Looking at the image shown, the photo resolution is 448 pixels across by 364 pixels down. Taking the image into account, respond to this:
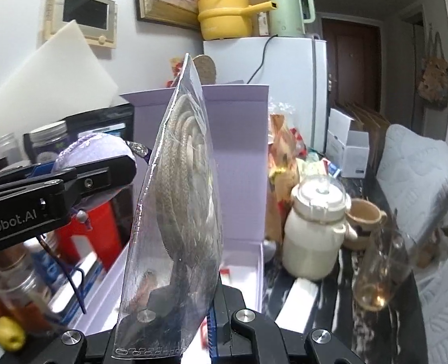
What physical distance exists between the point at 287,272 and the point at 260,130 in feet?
0.771

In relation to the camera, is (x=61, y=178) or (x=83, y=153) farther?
(x=83, y=153)

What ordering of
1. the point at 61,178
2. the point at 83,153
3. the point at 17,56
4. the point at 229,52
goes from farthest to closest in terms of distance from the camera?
the point at 229,52 → the point at 17,56 → the point at 83,153 → the point at 61,178

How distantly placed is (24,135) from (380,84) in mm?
3944

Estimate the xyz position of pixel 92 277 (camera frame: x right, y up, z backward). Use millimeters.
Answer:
(-181, -132, -289)

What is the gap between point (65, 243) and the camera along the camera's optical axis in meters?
0.304

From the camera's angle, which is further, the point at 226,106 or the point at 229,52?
the point at 229,52

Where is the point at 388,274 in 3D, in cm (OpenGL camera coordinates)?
(22.9, -11.9, -26.6)

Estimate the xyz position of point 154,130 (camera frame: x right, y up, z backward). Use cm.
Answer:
(-11.3, 8.7, -39.2)

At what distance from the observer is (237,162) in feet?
1.237

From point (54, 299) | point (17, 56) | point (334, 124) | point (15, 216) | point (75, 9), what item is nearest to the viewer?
point (15, 216)

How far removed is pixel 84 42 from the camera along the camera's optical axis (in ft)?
1.487

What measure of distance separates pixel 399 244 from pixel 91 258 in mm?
460

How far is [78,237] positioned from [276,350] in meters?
0.330

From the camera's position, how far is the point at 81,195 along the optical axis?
10.6 centimetres

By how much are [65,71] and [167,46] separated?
50.3 centimetres

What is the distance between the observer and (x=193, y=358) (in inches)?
9.82

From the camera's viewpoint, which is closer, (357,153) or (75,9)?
(75,9)

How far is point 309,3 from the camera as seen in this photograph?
2.546ft

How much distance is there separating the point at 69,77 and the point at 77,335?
0.568m

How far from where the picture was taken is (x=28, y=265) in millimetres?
241

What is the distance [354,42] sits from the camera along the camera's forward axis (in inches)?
111.33

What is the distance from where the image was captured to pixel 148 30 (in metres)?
0.714
